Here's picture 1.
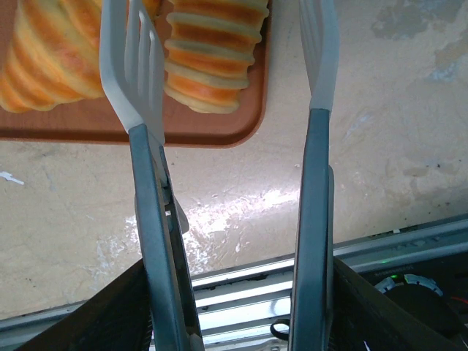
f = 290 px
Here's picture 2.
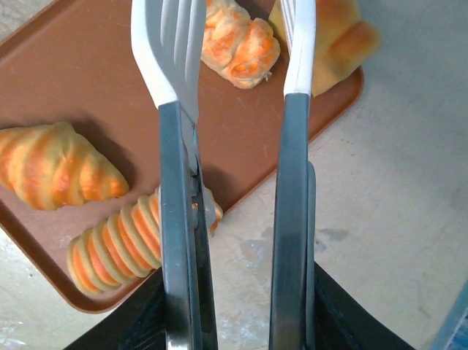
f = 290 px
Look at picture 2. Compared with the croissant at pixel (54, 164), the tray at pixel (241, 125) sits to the right in the photo.
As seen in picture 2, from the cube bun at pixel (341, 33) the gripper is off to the left.
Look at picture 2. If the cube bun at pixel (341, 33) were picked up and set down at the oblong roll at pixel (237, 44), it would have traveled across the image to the left.
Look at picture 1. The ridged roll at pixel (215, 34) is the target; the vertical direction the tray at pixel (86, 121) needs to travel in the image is up.
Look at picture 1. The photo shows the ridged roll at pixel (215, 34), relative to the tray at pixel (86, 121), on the right.
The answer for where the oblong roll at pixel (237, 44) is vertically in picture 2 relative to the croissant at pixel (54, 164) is up.
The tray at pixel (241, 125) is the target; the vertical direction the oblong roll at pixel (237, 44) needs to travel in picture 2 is down.
